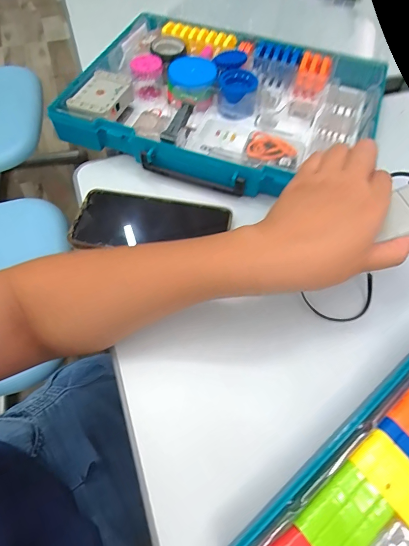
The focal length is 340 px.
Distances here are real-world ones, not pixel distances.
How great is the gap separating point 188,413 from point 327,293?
0.17m

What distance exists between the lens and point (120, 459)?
0.38m

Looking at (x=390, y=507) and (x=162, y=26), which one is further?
(x=162, y=26)

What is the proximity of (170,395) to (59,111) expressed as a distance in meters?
0.33

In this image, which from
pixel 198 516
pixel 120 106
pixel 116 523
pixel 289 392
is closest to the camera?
pixel 198 516

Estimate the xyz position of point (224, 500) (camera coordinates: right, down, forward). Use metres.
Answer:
(0.015, 0.167, 0.254)

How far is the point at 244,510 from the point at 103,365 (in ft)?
0.91

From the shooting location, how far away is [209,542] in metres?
0.24

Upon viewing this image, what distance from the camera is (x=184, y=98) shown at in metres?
0.39

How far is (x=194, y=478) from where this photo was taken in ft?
0.86

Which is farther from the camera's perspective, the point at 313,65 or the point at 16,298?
the point at 313,65

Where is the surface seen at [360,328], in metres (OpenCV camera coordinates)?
(0.141, 0.050, 0.311)

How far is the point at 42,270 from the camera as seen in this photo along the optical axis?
27.6cm

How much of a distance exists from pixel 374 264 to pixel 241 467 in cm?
18.3

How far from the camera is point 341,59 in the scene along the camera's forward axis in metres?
0.44

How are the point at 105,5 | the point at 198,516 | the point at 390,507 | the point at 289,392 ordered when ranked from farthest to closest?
the point at 105,5
the point at 289,392
the point at 198,516
the point at 390,507

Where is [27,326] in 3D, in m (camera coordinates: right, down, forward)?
(-0.129, 0.039, 0.250)

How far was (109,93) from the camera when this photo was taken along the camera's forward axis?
1.310 feet

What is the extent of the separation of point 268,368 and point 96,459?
22.7 centimetres

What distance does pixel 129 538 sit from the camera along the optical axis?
1.174 feet

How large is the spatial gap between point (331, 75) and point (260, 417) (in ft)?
1.33

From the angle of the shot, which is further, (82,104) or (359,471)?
(82,104)

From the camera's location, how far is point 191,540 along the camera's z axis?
0.24 metres
